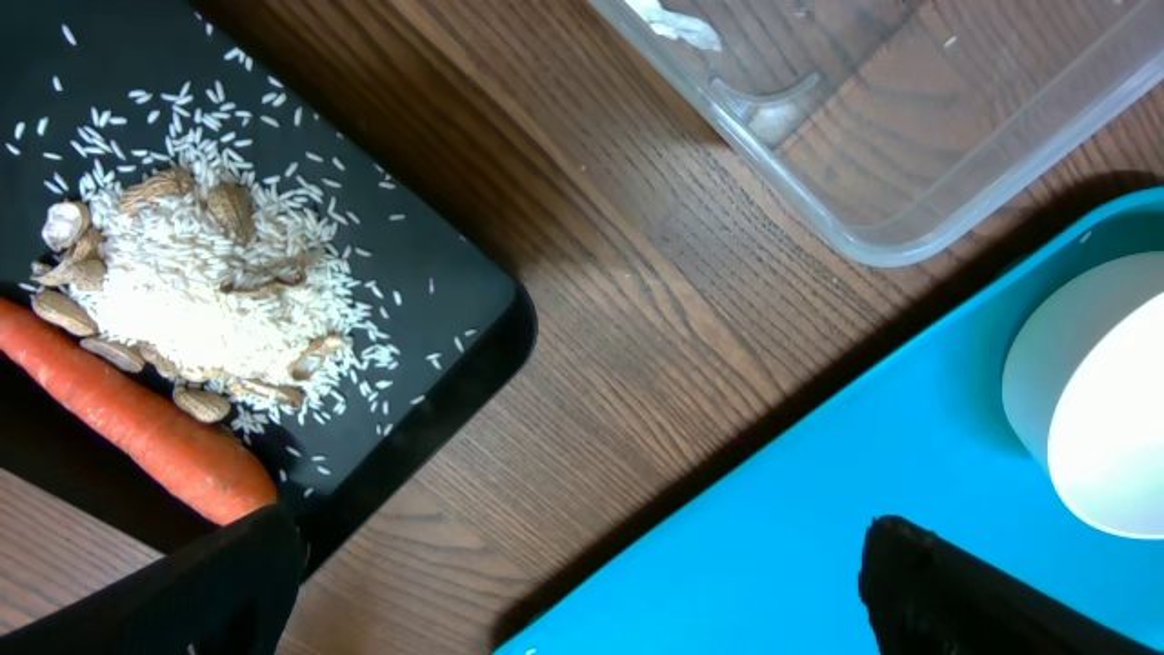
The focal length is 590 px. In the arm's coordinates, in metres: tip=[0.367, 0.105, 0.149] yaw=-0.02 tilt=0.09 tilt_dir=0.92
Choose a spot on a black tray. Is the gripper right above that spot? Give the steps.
Black tray: at (151, 48)
Going straight down, the gripper lands at: (564, 265)
Error right in the picture ≈ -0.141 m
Error up in the picture ≈ 0.078 m
Picture right, in the arm's axes = (cos(yaw), sin(yaw)) = (cos(-0.02), sin(-0.02)) = (1.000, -0.020)
Picture up, in the arm's axes = (-sin(yaw), cos(yaw)) = (0.020, 1.000)
Move = error right × picture right + error up × picture up = -0.141 × (1.000, -0.020) + 0.078 × (0.020, 1.000) = (-0.139, 0.081) m
New position = tip + move = (0.367, 0.105) + (-0.139, 0.081) = (0.228, 0.186) m
Distance to move = √((-0.139)² + 0.081²) = 0.161 m
Lined up (within 0.02 m)? 0.161 ≥ 0.02, so no
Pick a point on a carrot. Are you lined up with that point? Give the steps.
Carrot: at (195, 461)
Going straight down, the gripper lands at: (564, 265)
Error right in the picture ≈ -0.152 m
Error up in the picture ≈ -0.076 m
Picture right, in the arm's axes = (cos(yaw), sin(yaw)) = (cos(-0.02), sin(-0.02)) = (1.000, -0.020)
Picture up, in the arm's axes = (-sin(yaw), cos(yaw)) = (0.020, 1.000)
Move = error right × picture right + error up × picture up = -0.152 × (1.000, -0.020) + (-0.076) × (0.020, 1.000) = (-0.154, -0.073) m
New position = tip + move = (0.367, 0.105) + (-0.154, -0.073) = (0.213, 0.032) m
Distance to move = √((-0.154)² + (-0.073)²) = 0.170 m
Lined up (within 0.02 m)? 0.170 ≥ 0.02, so no
